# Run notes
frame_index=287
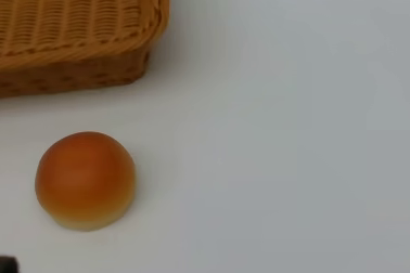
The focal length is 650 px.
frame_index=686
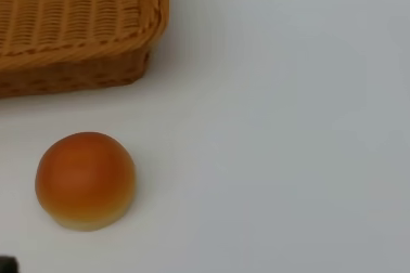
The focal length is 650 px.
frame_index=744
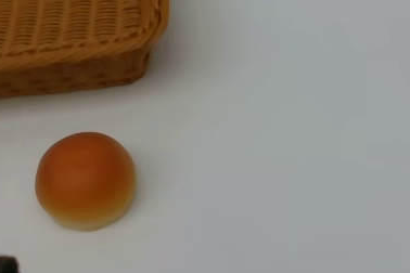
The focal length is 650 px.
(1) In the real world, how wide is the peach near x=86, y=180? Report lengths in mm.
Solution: 65
